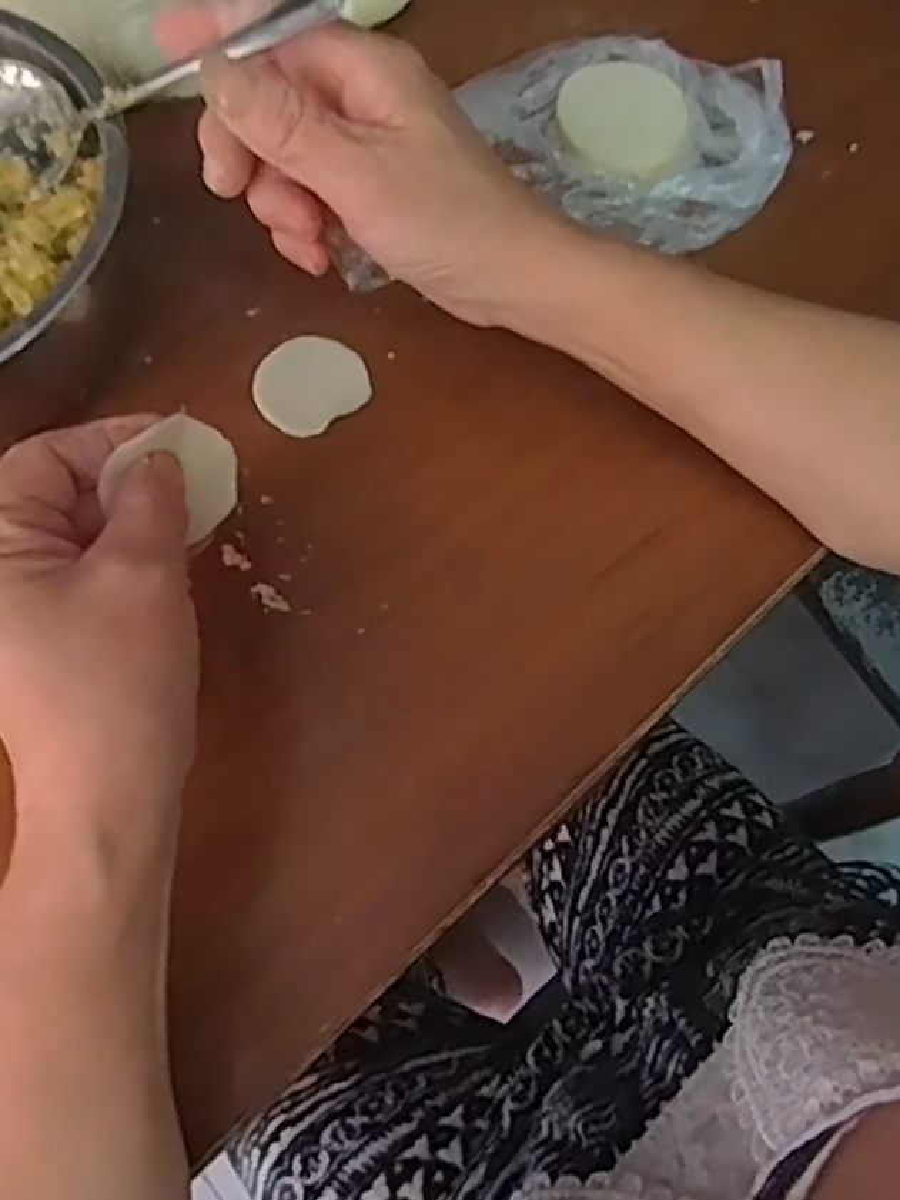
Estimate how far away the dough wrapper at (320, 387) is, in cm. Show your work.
Edge pixels: (260, 415), (357, 352)
Physical size ≈ 4.7 cm
Size in the image = √((357 - 260)² + (415 - 352)²) = 116 px
Focal length ≈ 950 px
Depth = focal length × physical size / size in the image = 950 × 4.7 / 116 = 38.5 cm
